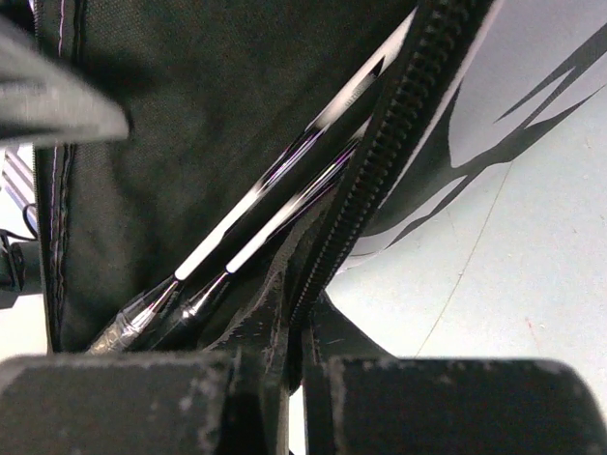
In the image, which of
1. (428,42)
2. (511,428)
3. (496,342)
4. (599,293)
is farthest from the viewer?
(496,342)

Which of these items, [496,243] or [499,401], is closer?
[499,401]

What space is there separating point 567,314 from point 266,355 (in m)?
0.182

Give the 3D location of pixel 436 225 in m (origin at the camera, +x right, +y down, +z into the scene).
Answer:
(0.076, -0.001, 0.239)

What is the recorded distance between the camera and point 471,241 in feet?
0.747

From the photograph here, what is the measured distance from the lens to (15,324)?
0.647 metres

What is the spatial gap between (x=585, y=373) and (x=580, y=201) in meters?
0.081

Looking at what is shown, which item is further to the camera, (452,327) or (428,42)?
(452,327)

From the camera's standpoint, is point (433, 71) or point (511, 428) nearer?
point (511, 428)

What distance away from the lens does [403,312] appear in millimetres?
252

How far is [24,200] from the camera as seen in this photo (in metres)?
0.627

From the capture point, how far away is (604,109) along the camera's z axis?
19.1cm

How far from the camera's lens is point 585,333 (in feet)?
0.641

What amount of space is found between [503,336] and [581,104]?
0.392 ft

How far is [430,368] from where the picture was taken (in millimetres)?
32

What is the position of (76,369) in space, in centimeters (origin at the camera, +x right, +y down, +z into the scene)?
(-1.8, 1.1, 3.2)

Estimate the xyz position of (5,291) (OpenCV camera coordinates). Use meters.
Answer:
(-0.315, 0.067, 0.430)

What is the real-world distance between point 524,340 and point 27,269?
0.484 m

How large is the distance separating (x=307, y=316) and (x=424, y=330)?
167 mm

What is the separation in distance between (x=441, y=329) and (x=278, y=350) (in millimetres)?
182

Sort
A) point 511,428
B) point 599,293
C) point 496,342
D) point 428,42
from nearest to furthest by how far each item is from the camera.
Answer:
point 511,428 < point 428,42 < point 599,293 < point 496,342

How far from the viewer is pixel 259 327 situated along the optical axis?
9.1 centimetres

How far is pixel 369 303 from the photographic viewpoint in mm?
266
